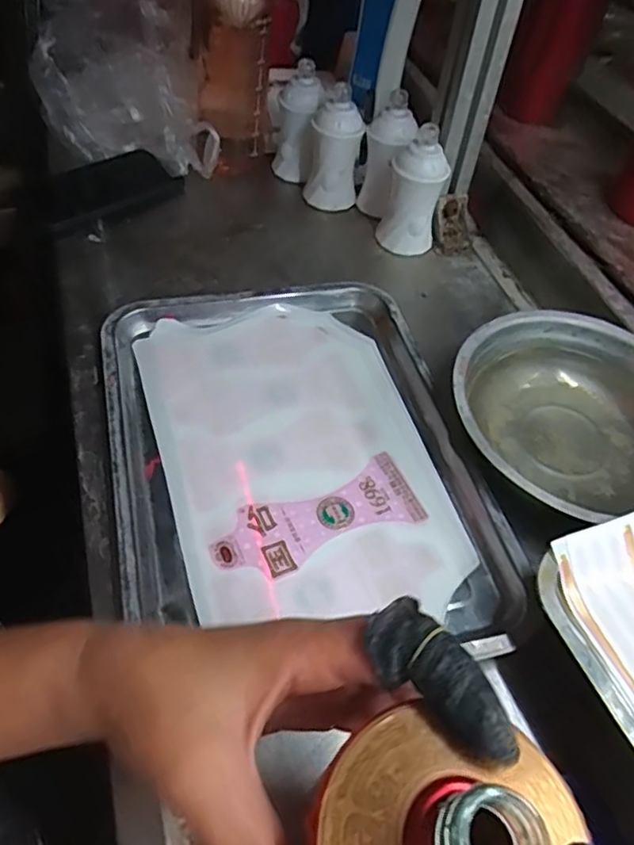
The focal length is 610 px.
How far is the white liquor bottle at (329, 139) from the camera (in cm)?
64.7
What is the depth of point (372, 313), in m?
0.44
